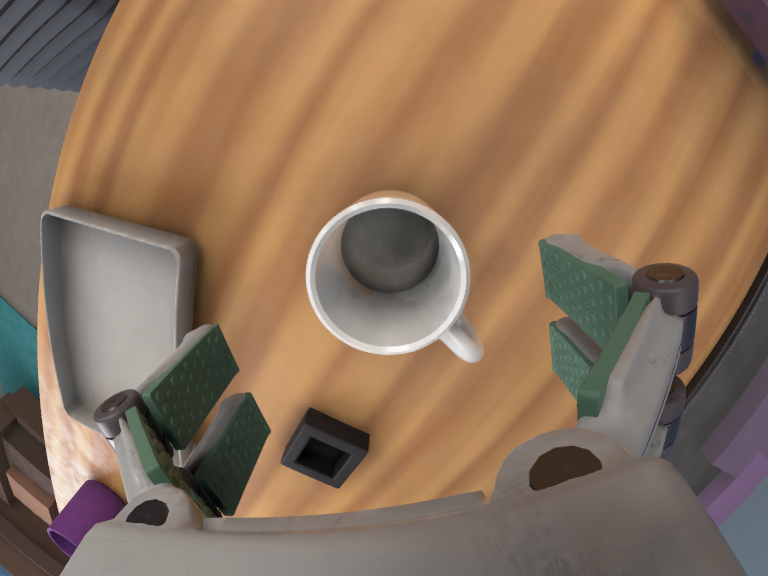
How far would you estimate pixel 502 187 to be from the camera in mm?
213

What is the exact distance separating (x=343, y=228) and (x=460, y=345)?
95 millimetres

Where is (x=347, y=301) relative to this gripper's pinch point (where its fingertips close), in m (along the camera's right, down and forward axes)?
(-0.021, -0.014, 0.068)

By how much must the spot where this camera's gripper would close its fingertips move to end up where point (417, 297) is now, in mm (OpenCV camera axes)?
(17, -16, 84)

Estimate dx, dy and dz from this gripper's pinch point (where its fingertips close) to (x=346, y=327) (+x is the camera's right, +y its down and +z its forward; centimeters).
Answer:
(-1.9, -0.3, 4.5)

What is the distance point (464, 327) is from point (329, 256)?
8.5 centimetres

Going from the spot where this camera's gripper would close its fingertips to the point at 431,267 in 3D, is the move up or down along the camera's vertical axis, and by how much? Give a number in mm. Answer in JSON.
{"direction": "up", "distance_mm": 34}

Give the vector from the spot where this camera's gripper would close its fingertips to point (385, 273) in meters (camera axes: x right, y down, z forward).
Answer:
(-0.001, -0.030, 0.099)

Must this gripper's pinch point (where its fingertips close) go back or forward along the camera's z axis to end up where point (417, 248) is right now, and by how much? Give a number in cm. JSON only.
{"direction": "forward", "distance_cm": 9.3}

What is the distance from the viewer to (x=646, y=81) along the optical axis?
183 mm

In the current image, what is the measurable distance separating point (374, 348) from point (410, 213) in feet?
0.28

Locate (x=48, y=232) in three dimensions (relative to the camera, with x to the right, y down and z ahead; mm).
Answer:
(-257, -43, 206)

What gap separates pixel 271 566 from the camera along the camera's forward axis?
30 millimetres

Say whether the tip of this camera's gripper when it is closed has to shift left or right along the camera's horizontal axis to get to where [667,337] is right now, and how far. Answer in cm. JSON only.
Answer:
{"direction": "right", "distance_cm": 5.0}

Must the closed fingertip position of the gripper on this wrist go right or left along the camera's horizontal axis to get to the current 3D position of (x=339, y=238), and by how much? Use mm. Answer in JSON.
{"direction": "left", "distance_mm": 27}

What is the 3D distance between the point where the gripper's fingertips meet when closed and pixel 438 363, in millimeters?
133

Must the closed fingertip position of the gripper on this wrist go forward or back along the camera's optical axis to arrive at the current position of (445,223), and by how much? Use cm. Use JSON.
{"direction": "forward", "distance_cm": 2.2}

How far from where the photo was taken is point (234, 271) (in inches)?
9.24

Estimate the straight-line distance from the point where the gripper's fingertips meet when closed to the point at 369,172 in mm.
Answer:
123

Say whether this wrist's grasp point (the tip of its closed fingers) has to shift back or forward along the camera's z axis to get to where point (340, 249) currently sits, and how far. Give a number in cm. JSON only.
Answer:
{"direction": "forward", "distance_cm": 9.3}
